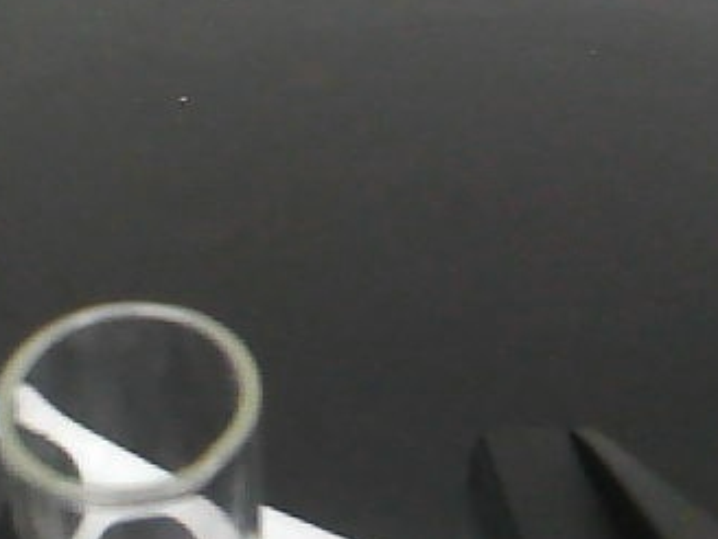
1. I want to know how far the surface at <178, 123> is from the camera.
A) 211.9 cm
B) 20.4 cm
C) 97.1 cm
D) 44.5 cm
D) 44.5 cm
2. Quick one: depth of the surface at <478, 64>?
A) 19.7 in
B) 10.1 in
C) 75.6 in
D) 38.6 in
A) 19.7 in
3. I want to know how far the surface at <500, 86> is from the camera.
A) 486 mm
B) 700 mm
A) 486 mm
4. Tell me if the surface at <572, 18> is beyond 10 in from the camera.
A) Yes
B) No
A) Yes
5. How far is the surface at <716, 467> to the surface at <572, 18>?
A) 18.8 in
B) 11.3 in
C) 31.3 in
B) 11.3 in
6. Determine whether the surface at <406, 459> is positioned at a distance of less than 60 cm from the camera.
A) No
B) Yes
B) Yes
